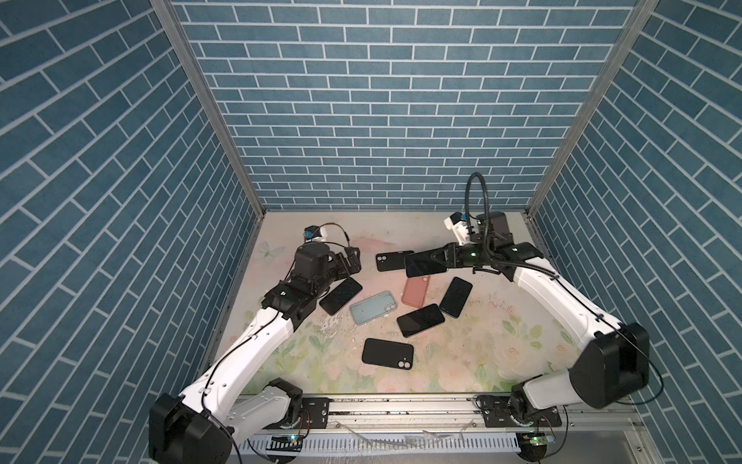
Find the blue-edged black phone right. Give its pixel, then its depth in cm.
(453, 305), 94.0 cm
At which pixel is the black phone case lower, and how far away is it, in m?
(377, 352), 0.856 m
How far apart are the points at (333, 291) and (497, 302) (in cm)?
56.3
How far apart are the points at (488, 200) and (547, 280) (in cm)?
20.0
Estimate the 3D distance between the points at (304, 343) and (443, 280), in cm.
50.9
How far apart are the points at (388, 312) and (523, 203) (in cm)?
78.4
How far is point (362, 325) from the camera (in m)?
0.907
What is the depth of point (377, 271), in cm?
104.4
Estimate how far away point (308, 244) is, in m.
0.597
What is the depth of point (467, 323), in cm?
92.4
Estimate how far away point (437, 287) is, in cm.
100.0
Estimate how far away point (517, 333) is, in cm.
89.8
